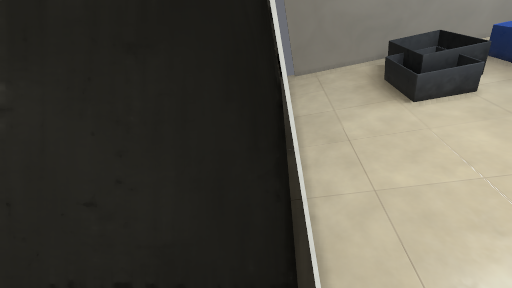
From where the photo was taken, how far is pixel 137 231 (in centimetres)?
9.9

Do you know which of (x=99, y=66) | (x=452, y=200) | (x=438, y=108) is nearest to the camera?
(x=99, y=66)

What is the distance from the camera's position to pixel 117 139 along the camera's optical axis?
96 mm

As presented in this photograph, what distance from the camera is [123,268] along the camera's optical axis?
0.09 m

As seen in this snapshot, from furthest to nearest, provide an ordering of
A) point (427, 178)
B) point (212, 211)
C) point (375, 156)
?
point (375, 156), point (427, 178), point (212, 211)

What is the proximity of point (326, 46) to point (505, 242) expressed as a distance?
2.01 m

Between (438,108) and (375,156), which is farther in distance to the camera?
(438,108)

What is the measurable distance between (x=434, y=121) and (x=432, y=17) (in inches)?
56.14

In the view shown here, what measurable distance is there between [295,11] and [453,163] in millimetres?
1782

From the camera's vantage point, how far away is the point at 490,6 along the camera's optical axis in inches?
80.39

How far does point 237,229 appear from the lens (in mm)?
232

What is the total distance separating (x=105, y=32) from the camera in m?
0.10

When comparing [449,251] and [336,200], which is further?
[336,200]

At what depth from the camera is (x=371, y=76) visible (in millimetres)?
2014

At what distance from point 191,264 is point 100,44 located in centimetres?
11.9

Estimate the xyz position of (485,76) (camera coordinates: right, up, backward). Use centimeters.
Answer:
(152.0, 44.7, -157.6)

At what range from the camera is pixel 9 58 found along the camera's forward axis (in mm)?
63

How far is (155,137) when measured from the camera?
0.399 feet

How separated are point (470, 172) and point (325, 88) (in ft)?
4.09

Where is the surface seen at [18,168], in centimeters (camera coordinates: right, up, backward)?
(-6.1, -0.6, -6.1)

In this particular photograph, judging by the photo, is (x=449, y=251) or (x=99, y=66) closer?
(x=99, y=66)

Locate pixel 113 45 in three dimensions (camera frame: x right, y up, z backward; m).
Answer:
(-0.061, 0.042, -0.102)

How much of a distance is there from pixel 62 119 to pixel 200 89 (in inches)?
4.96
